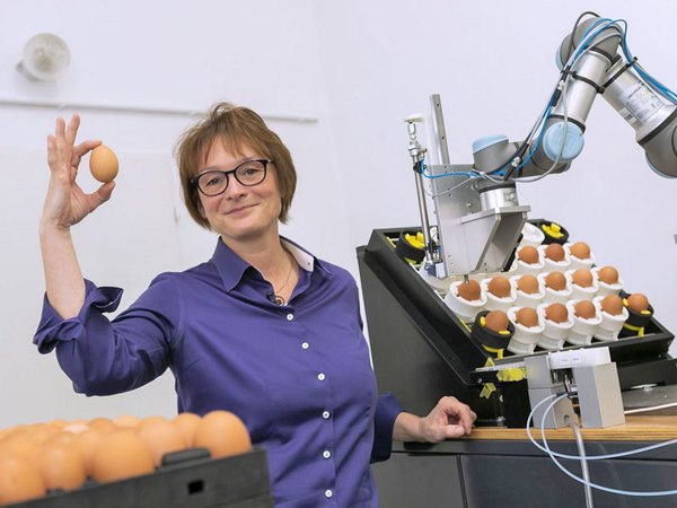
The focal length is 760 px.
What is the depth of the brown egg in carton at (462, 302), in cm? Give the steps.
Edges: (450, 284), (481, 310)
Actual span ~ 8.4 cm
Apparent span = sqrt((481 - 450)**2 + (310 - 284)**2) = 40 px
Depth = focal length * actual span / apparent span = 760 * 8.4 / 40 = 159.6 cm
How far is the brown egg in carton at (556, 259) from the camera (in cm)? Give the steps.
Edges: (541, 257), (568, 257)
Actual span ~ 6.3 cm
Apparent span = 568 - 541 = 27 px
Depth = focal length * actual span / apparent span = 760 * 6.3 / 27 = 177.3 cm
